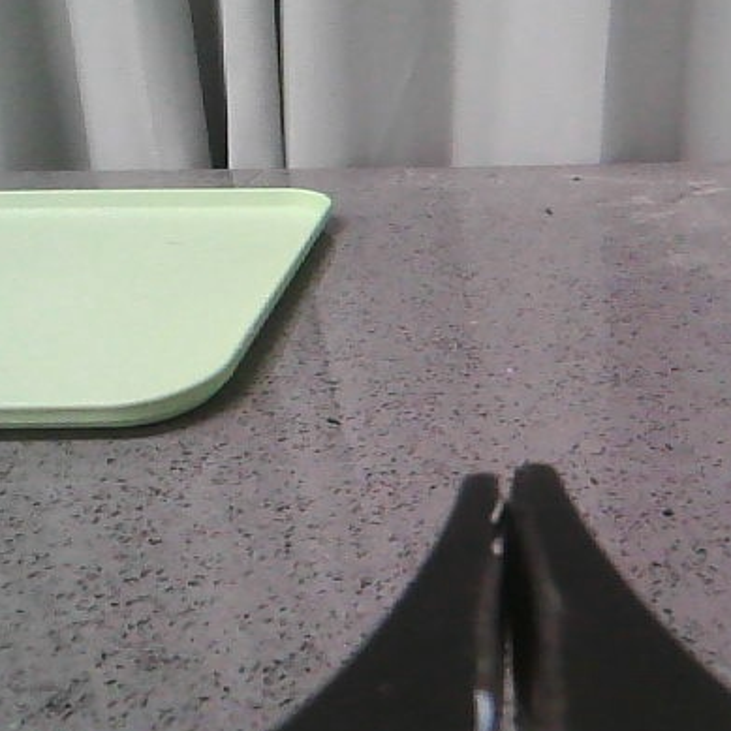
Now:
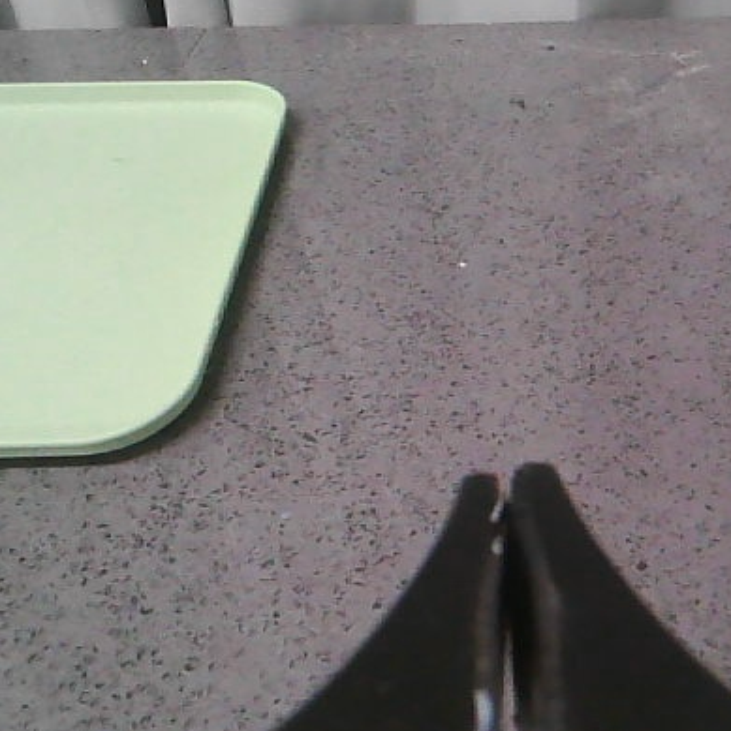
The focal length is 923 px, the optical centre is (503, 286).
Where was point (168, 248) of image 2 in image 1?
[210, 296]
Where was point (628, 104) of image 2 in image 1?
[649, 211]
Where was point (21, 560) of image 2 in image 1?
[35, 504]
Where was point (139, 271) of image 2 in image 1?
[181, 310]
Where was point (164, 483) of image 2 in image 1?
[186, 452]
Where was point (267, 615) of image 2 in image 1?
[279, 545]
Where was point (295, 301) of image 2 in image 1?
[327, 332]
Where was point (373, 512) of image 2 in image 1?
[393, 472]
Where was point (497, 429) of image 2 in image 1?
[520, 416]
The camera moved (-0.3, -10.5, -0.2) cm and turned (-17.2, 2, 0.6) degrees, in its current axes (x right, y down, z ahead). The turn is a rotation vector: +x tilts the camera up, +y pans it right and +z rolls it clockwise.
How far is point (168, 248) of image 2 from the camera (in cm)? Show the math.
Same point in image 1: (210, 296)
Lens distortion: small
With the camera's turn undone = (210, 296) rotated by (17.2, -2, -0.6) degrees = (159, 13)
Parallax in y = 13 - 248 = -235 px
Pixels from centre = 13 - 286 = -273 px
Depth = (focal length * move down - pixels from centre * move ahead) / parallax = (923 * (-10.5) - (-273) * (-0.2)) / (-235) = (-9691.5 - 54.6) / (-235) = -9746.1 / (-235) = 41.5 cm
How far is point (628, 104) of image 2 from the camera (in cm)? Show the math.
Same point in image 1: (649, 211)
Lens distortion: small
With the camera's turn undone = (649, 211) rotated by (17.2, -2, -0.6) degrees = (623, -84)
Parallax in y = -84 - 104 = -188 px
Pixels from centre = -84 - 286 = -370 px
Depth = (focal length * move down - pixels from centre * move ahead) / parallax = (923 * (-10.5) - (-370) * (-0.2)) / (-188) = (-9691.5 - 74) / (-188) = -9765.5 / (-188) = 51.9 cm
